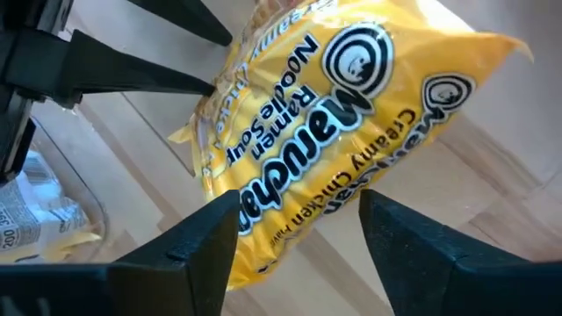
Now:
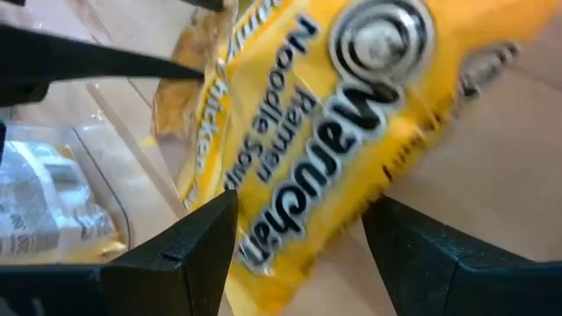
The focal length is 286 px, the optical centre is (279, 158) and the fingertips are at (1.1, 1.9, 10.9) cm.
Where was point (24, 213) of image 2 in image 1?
[4, 209]
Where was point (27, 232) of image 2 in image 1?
[12, 227]
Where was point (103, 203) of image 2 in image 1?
[74, 195]
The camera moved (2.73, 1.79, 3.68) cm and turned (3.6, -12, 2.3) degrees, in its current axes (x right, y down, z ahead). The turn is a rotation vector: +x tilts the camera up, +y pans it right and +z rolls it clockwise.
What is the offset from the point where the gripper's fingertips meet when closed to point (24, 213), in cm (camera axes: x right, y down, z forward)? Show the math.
Same point in image 1: (4, 209)
Lens distortion: small
With the camera's turn undone = (4, 209) rotated by (-3.6, 12, -2.3) degrees = (101, 227)
Shift in x = 101 − 24 = 77 px
Pixels from centre = 101 − 279 = -178 px
Depth = (focal length × move right − pixels from centre × move ahead) ÷ shift = (286 × 2.73 − (-178) × 3.68) ÷ 77 = (780.78 − (-655.04)) ÷ 77 = 1435.82 ÷ 77 = 18.6 cm
Right of the camera ≈ -16.9 cm
Down from the camera ≈ 3.7 cm
From the fingertips = (right, down, depth) − fingertips = (-16.9, 3.7, 18.6) − (1.1, 1.9, 10.9) = (-18.0, 1.8, 7.7) cm
Between the fingers? no
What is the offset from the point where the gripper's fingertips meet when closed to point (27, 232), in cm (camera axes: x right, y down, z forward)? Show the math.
Same point in image 1: (12, 227)
Lens distortion: small
With the camera's turn undone = (12, 227) rotated by (-3.6, 12, -2.3) degrees = (106, 243)
Shift in x = 106 − 27 = 79 px
Pixels from centre = 106 − 279 = -173 px
Depth = (focal length × move right − pixels from centre × move ahead) ÷ shift = (286 × 2.73 − (-173) × 3.68) ÷ 79 = (780.78 − (-636.64)) ÷ 79 = 1417.42 ÷ 79 = 17.9 cm
Right of the camera ≈ -16.0 cm
Down from the camera ≈ 4.7 cm
From the fingertips = (right, down, depth) − fingertips = (-16.0, 4.7, 17.9) − (1.1, 1.9, 10.9) = (-17.1, 2.8, 7.0) cm
Between the fingers? no
